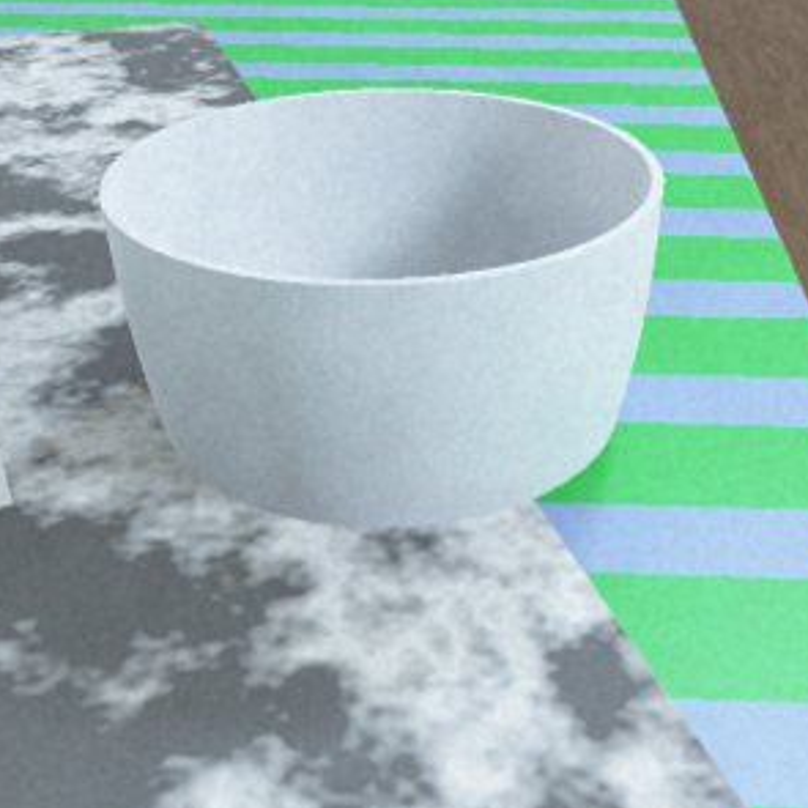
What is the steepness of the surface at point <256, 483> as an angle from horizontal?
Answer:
79 degrees
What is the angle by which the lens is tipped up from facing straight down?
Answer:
59 degrees
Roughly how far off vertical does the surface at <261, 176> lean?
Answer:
4 degrees
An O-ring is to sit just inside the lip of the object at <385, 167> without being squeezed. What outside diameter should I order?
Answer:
0.11 metres
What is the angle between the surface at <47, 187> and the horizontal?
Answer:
0 degrees
